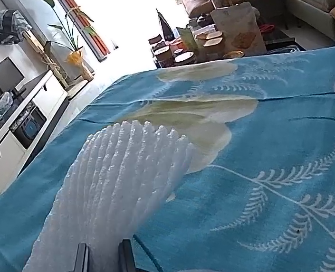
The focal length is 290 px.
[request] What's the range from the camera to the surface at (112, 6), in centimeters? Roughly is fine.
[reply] That's 368 cm.
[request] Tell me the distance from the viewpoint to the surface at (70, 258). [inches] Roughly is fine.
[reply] 5 in or so.
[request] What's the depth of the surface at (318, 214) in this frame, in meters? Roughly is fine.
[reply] The camera is 0.16 m from the surface at (318, 214).
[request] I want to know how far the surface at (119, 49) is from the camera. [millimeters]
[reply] It's 3773 mm away.
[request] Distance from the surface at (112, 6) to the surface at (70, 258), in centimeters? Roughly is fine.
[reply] They're about 406 cm apart.
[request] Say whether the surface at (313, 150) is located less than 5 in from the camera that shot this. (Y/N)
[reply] N.
